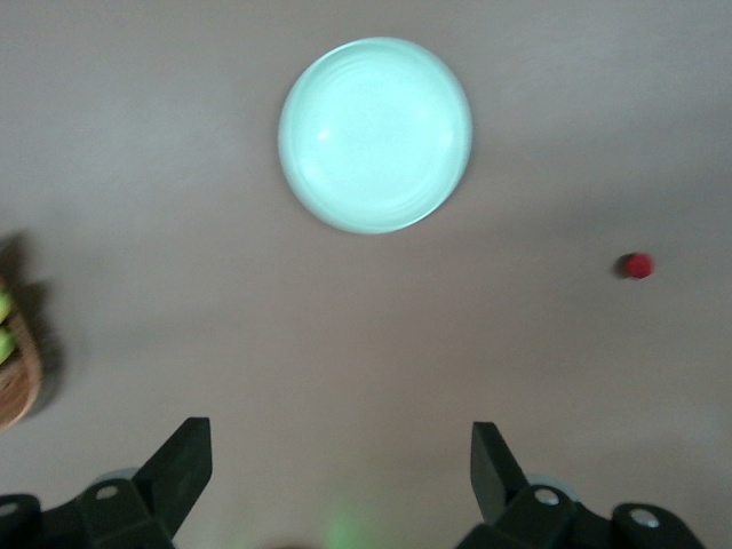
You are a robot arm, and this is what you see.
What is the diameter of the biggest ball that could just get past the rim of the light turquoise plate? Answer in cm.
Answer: 19.2
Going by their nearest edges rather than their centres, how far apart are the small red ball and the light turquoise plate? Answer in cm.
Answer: 23.9
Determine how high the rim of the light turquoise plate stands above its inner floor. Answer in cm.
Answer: 1.9
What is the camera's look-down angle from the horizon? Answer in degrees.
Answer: 73
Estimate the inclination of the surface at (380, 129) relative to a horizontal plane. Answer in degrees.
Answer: 1
